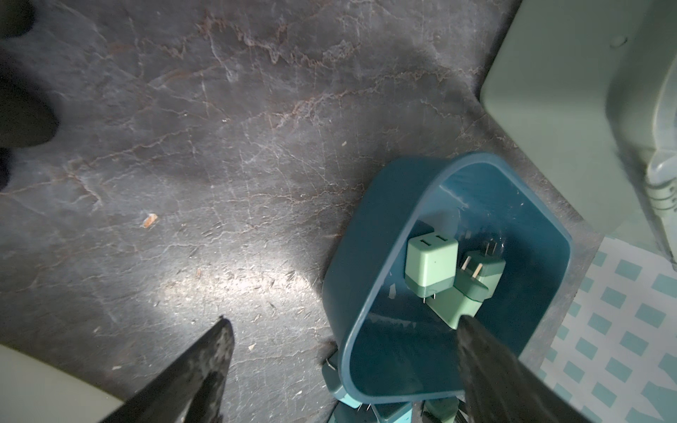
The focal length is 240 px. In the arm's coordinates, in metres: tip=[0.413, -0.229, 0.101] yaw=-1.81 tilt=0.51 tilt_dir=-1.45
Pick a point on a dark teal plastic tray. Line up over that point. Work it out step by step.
Dark teal plastic tray: at (466, 196)
Spot straight below the gripper: (286, 250)
Error right in the image ≈ 0.169 m
Error up in the image ≈ 0.019 m
Image right, in the arm's axes = (cos(yaw), sin(yaw)) = (cos(-1.81), sin(-1.81)) = (-0.237, -0.972)
Image up, in the arm's axes = (-sin(yaw), cos(yaw)) = (0.972, -0.237)
Move = error right × image right + error up × image up = 0.169 × (-0.237, -0.972) + 0.019 × (0.972, -0.237) = (-0.022, -0.169) m
Target = tip + move = (0.413, -0.229) + (-0.022, -0.169) = (0.391, -0.398) m
Length of the move = √((-0.022)² + (-0.169)²) = 0.170 m
Lined up already (within 0.02 m)? 0.170 ≥ 0.02, so no
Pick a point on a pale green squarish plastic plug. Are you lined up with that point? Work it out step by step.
Pale green squarish plastic plug: at (431, 249)
Spot straight below the gripper: (286, 250)
Error right in the image ≈ 0.115 m
Error up in the image ≈ -0.014 m
Image right, in the arm's axes = (cos(yaw), sin(yaw)) = (cos(-1.81), sin(-1.81)) = (-0.237, -0.972)
Image up, in the arm's axes = (-sin(yaw), cos(yaw)) = (0.972, -0.237)
Move = error right × image right + error up × image up = 0.115 × (-0.237, -0.972) + (-0.014) × (0.972, -0.237) = (-0.041, -0.108) m
Target = tip + move = (0.413, -0.229) + (-0.041, -0.108) = (0.372, -0.337) m
Length of the move = √((-0.041)² + (-0.108)²) = 0.116 m
Lined up (within 0.02 m)? 0.116 ≥ 0.02, so no
